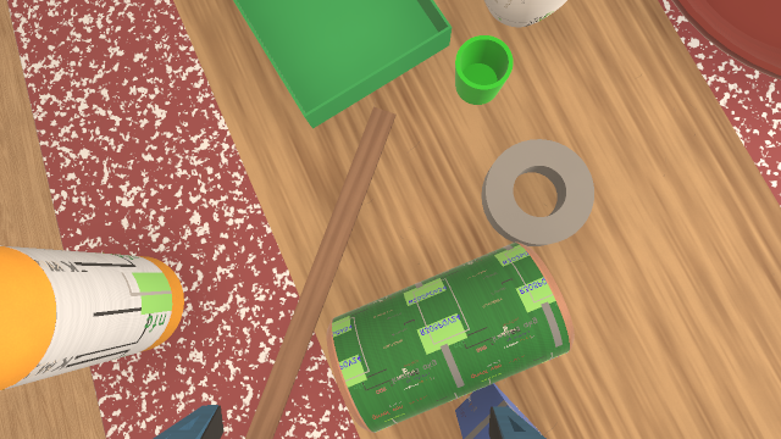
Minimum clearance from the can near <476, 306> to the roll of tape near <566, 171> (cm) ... 0.6
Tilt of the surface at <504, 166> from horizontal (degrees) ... 0
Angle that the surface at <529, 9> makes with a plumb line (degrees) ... 8
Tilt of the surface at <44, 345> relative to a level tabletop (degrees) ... 90
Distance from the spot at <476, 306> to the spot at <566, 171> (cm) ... 11.0
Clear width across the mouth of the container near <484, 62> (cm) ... 2.9
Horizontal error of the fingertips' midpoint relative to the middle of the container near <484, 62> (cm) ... 17.5
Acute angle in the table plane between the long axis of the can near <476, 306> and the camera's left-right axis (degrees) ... 23
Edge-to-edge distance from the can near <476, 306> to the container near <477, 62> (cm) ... 9.3
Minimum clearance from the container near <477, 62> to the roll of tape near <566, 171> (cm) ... 3.5
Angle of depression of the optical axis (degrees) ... 82
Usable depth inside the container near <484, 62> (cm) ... 2.8
